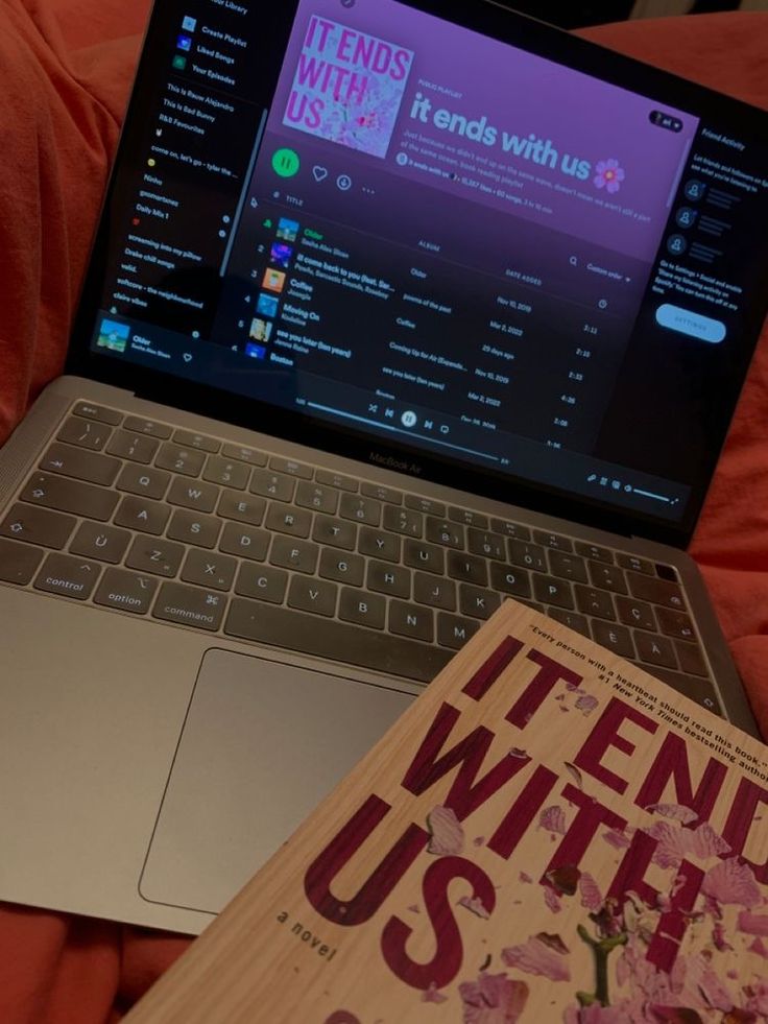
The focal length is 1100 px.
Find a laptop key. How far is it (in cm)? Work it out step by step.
Position in the image: (333, 639)
Endpoints: (229, 614), (444, 666)
Size in the image = √((444 − 229)² + (666 − 614)²) = 221 px
Physical size ≈ 8.1 cm
Distance from the camera = focal length × physical size ÷ size in the image = 1100 × 8.1 ÷ 221 = 40.3 cm
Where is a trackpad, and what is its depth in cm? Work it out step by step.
Position in the image: (255, 769)
Endpoints: (148, 899), (332, 675)
Size in the image = √((332 − 148)² + (899 − 675)²) = 290 px
Physical size ≈ 9.2 cm
Distance from the camera = focal length × physical size ÷ size in the image = 1100 × 9.2 ÷ 290 = 34.9 cm
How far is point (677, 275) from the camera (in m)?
0.490
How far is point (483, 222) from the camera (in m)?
0.472
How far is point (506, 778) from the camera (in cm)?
33.0
